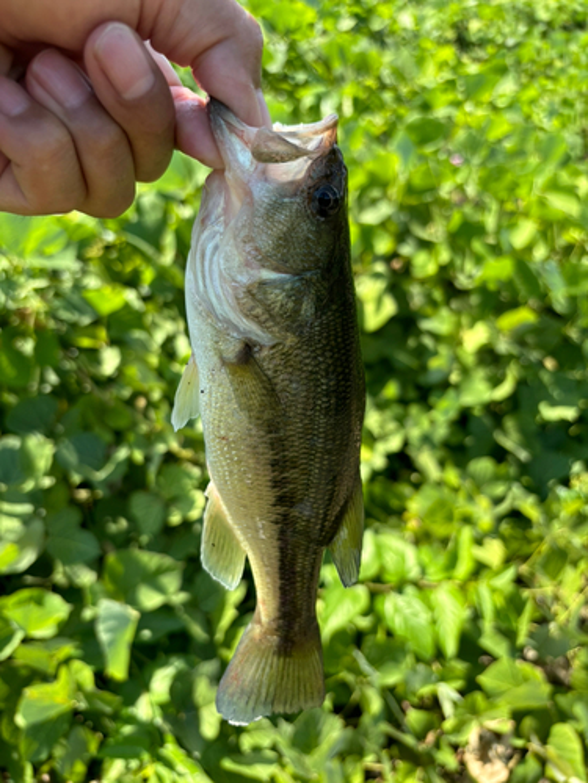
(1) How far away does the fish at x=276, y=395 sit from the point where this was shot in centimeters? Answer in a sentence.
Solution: The image puts the fish at x=276, y=395 at a depth of 22.3 centimeters.
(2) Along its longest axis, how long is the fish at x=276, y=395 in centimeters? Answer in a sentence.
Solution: From one end to the other, the fish at x=276, y=395 is roughly 15.5 centimeters.
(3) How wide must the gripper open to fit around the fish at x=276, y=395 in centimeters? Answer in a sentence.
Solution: A gripper closing on the fish at x=276, y=395 needs an opening of about 4.9 centimeters.
